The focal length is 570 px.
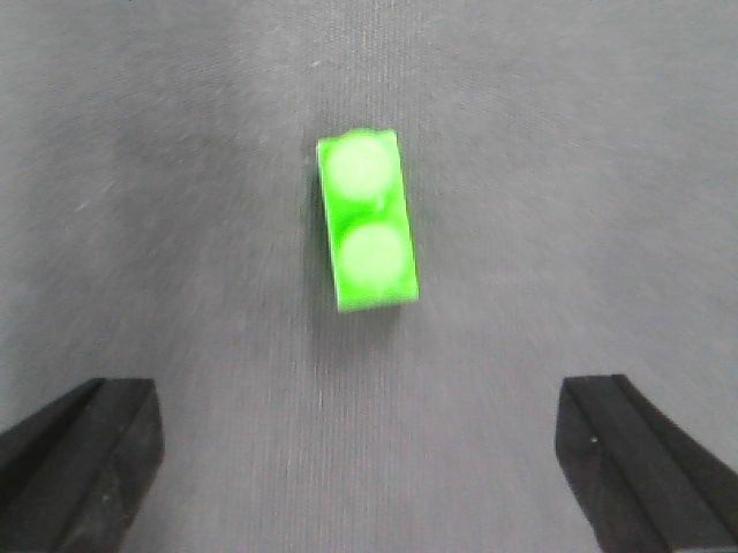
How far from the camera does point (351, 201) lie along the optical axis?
0.633 ft

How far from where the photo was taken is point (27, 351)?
23.7 centimetres

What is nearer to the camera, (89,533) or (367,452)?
(89,533)

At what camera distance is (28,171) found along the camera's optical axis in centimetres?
23.9

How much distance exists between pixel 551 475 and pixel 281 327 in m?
0.13

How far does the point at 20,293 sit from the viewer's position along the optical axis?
0.780ft

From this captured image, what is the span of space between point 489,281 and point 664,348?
0.08 m

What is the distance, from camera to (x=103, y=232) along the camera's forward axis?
0.24 meters

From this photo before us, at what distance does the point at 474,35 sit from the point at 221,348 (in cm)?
17.1

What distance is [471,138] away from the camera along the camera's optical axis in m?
0.24

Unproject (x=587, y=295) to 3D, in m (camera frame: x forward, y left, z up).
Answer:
(0.243, -0.098, -0.019)

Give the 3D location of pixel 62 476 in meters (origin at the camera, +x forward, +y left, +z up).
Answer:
(0.083, 0.042, -0.032)

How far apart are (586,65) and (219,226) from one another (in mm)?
170

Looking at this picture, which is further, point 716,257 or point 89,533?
point 716,257

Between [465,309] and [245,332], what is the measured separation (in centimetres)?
9.3

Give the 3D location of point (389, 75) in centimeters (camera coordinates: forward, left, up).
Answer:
(24.4, -1.4, 7.5)

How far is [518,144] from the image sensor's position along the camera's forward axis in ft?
0.80

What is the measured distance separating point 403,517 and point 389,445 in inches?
1.18

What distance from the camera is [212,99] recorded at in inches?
9.52

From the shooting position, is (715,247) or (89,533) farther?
(715,247)

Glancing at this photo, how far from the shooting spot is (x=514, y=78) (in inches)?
9.64
